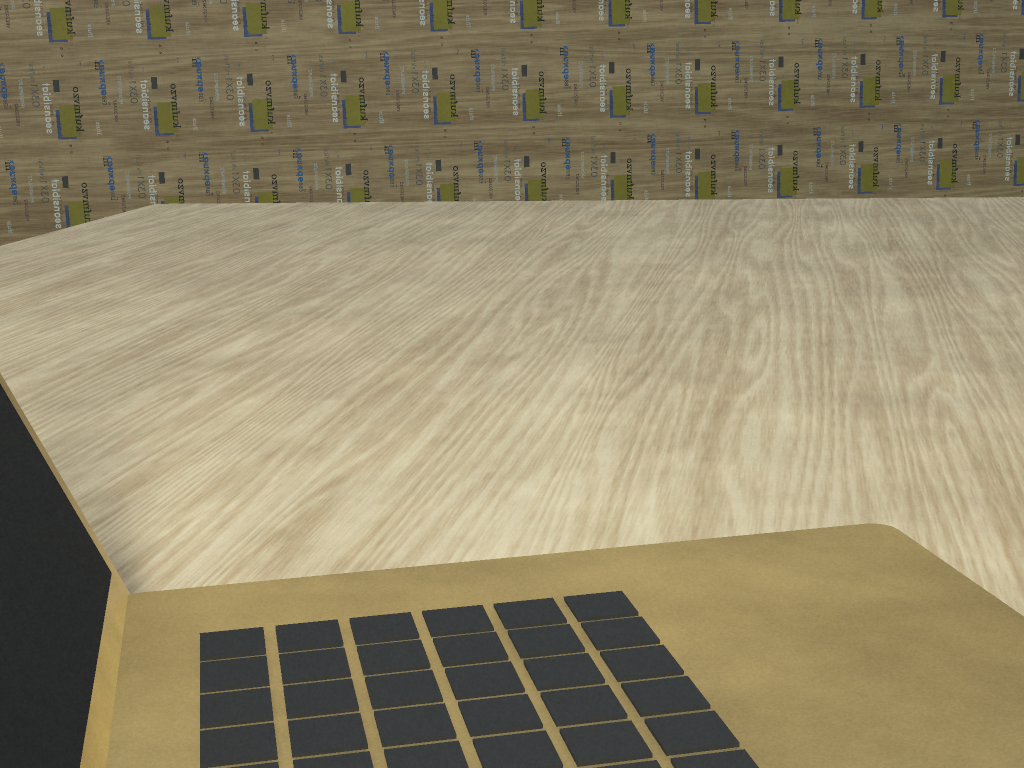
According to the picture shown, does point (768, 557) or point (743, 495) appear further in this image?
point (743, 495)

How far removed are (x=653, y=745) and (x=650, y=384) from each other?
0.387m

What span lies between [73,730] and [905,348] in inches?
21.39

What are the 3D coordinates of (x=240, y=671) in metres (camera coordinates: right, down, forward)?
(-0.065, 0.068, 0.359)

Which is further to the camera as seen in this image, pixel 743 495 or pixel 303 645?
pixel 743 495

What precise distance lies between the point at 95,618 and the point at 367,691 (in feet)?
0.233

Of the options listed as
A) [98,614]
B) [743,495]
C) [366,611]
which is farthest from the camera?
[743,495]

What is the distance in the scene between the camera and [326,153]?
10.219 ft

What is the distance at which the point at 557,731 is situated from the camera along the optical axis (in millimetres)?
325

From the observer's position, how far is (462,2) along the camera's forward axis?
3.103 meters

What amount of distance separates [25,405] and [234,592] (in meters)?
0.317

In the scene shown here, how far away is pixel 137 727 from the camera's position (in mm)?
333

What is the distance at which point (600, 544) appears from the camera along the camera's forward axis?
480 millimetres

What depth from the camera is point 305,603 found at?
404mm

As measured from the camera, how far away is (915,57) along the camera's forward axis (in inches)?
130.76

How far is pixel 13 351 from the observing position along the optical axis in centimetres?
81.5

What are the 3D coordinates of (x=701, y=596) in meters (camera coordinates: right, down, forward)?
(0.050, 0.056, 0.401)

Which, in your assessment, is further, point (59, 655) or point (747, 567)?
point (747, 567)

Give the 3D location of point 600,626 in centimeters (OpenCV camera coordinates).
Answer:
(2.2, 6.1, 38.0)

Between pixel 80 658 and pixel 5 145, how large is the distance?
112.38 inches

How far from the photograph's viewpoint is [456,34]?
3.115 m

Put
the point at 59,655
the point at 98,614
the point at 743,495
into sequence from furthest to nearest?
the point at 743,495
the point at 98,614
the point at 59,655

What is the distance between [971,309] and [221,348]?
0.420 metres
